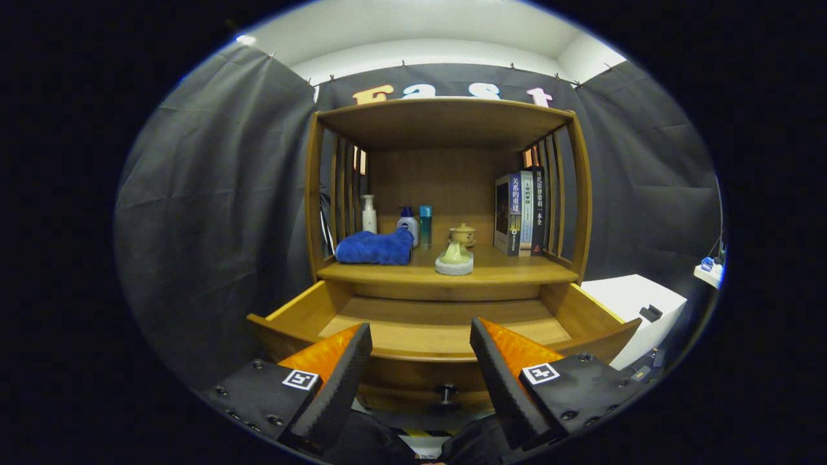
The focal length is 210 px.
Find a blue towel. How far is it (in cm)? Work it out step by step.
Location: (369, 247)
Edge pixels: (337, 246), (411, 246)
Size in the image = 411 - 337 = 74 px
True size ≈ 17.4 cm
Depth = focal length * true size / size in the image = 210 * 17.4 / 74 = 49.4 cm
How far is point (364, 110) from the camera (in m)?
0.349
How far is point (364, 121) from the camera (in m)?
0.404
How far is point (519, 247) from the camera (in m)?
0.511
